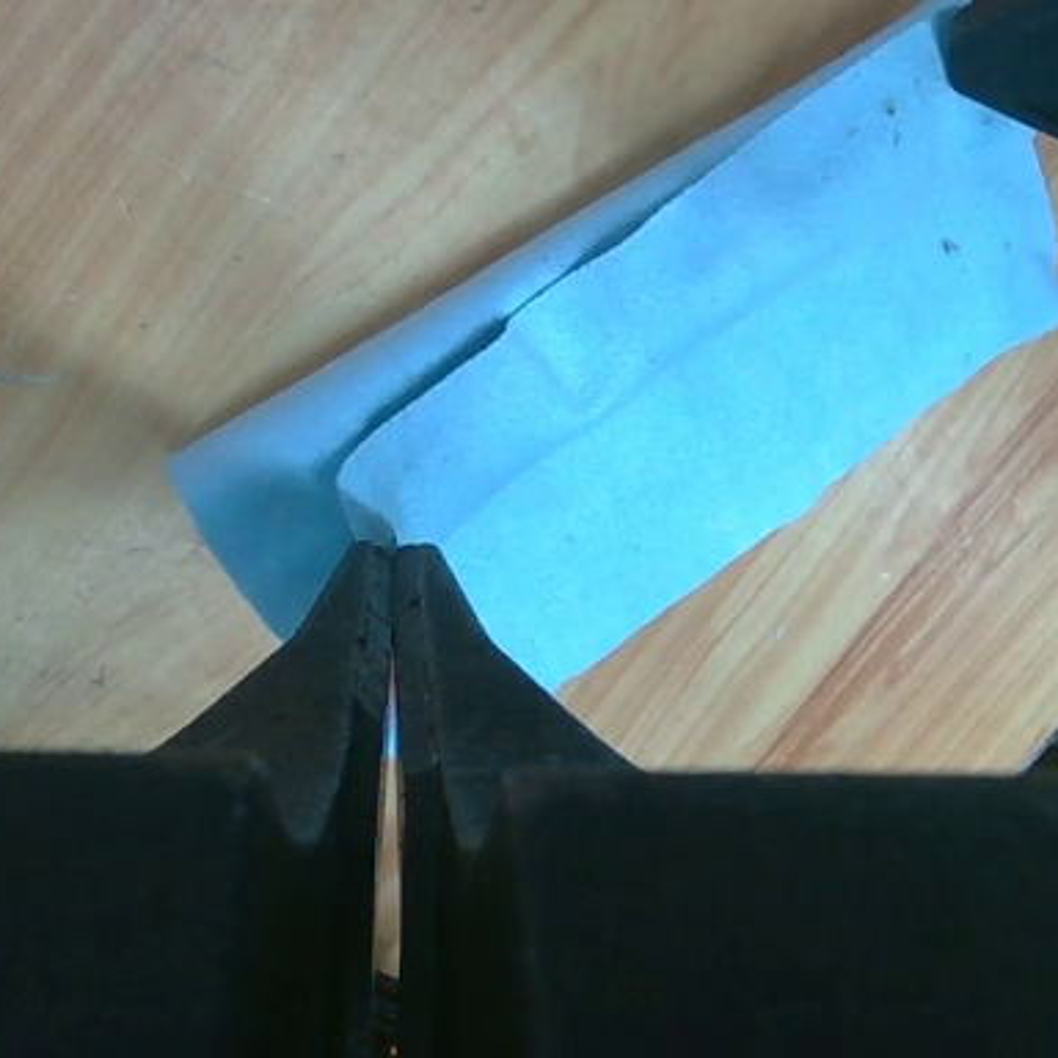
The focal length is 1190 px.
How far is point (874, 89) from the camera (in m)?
0.168
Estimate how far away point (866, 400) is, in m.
0.195
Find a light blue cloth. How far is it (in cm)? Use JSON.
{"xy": [626, 398], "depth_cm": 17.4}
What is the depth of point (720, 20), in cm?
16.5
